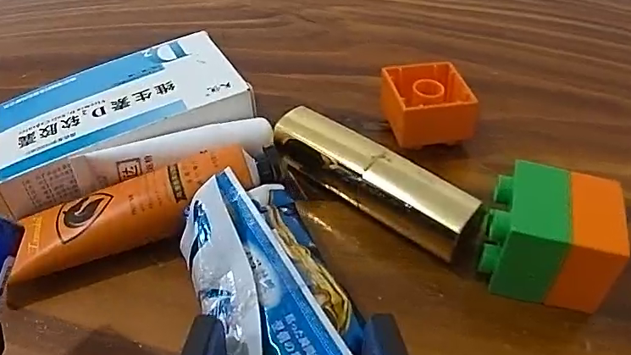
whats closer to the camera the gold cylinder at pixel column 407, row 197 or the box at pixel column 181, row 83 The gold cylinder, I think.
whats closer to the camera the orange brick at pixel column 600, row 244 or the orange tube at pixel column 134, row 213 The orange brick, I think.
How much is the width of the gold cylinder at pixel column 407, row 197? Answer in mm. Approximately 21 millimeters.
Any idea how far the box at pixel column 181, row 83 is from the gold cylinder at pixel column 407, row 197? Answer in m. I get 0.105 meters.
